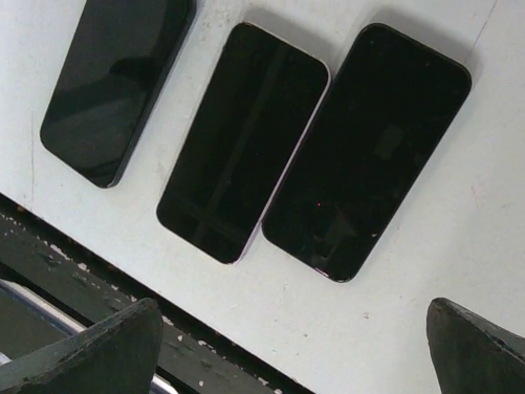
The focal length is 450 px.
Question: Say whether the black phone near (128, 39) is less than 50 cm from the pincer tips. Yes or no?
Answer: yes

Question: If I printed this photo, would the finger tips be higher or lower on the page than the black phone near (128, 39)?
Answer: lower

